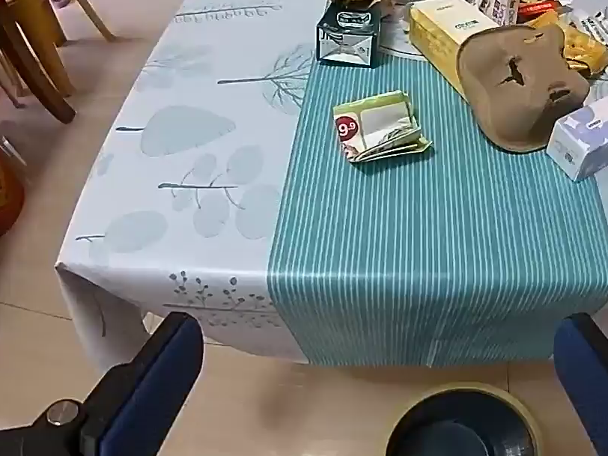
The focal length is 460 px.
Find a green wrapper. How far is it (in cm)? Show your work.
Location: (382, 135)
Opposite edges: (336, 135), (417, 120)
Apparent span = sqrt((417 - 336)^2 + (135 - 120)^2) = 82 px
True span ≈ 6.0 cm
Depth = focal length * true span / apparent span = 460 * 6.0 / 82 = 33.7 cm
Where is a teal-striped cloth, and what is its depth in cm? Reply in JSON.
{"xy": [435, 255], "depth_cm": 28.7}
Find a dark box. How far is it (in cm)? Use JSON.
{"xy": [349, 38], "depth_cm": 37.6}
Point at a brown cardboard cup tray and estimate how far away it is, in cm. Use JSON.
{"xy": [525, 90], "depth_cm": 30.1}
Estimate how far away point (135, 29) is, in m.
1.669
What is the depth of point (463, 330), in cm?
32.9
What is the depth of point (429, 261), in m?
0.285
